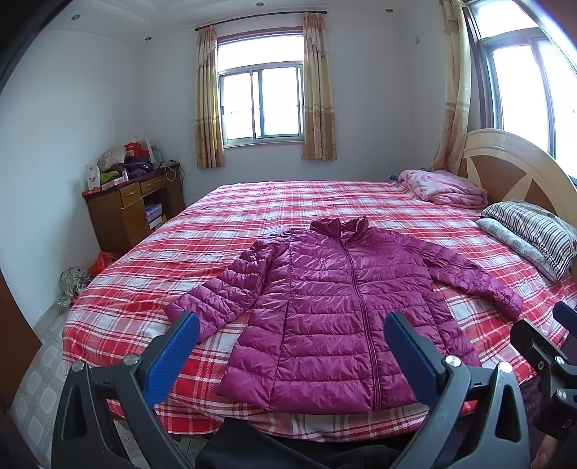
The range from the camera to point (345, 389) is 27.3 centimeters.
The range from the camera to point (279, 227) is 83.0 centimeters.
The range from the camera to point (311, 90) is 191.1 centimeters.
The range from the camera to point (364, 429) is 24.8 centimeters.
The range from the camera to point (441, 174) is 128.3 centimeters.
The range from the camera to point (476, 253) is 57.8 centimeters.
